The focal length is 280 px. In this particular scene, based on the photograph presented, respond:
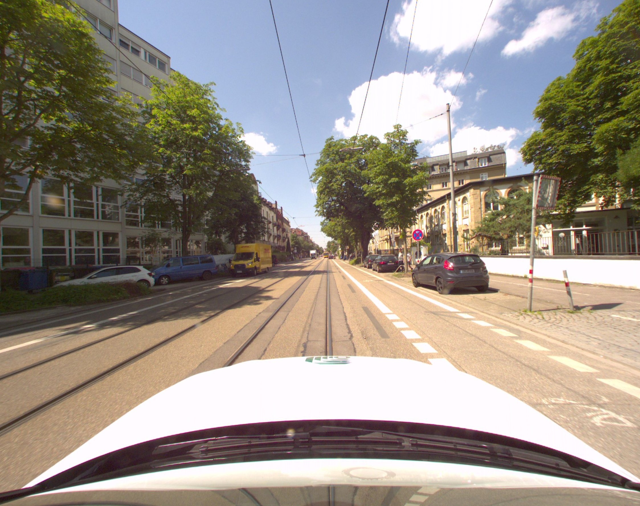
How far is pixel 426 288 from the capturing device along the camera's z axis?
1135 cm

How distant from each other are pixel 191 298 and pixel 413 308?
8.45m

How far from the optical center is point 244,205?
39099 millimetres

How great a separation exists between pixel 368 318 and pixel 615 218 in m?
26.4

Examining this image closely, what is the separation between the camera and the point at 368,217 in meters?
30.1

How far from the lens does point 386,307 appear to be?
761 cm

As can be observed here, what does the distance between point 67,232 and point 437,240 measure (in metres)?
38.9

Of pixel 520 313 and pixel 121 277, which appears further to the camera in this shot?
pixel 121 277

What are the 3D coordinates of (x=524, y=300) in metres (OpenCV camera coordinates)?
(5.73, 1.32, 7.62)

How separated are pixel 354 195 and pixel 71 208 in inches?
1016

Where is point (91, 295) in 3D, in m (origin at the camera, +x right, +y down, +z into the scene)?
(-9.04, 1.65, 11.10)

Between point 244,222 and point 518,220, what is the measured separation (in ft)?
90.7

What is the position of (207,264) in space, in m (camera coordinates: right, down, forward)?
(-8.49, 0.87, 21.13)

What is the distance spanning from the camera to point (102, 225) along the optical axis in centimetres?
2316

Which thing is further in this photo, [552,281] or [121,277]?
[121,277]

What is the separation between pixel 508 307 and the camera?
273 inches

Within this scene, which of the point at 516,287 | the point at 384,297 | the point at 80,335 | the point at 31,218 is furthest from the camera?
the point at 31,218

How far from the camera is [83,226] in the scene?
22.0m

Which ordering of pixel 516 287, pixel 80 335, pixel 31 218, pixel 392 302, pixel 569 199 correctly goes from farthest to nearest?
pixel 31 218 > pixel 569 199 > pixel 516 287 > pixel 392 302 > pixel 80 335

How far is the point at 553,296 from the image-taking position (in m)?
7.91

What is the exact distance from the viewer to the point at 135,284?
13.0 m

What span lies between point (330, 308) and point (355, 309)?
27.1 inches

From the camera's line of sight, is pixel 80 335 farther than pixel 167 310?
No
